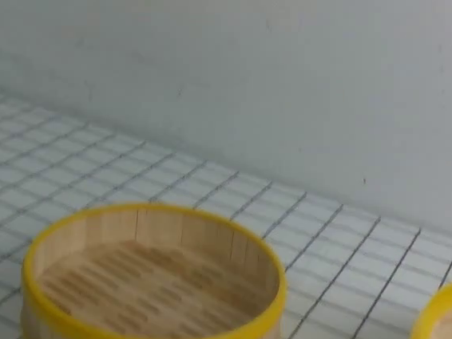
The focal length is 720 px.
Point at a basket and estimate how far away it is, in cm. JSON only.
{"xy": [156, 282], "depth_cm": 66.6}
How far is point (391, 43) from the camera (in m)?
0.79
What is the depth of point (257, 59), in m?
0.88
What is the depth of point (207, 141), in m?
0.97
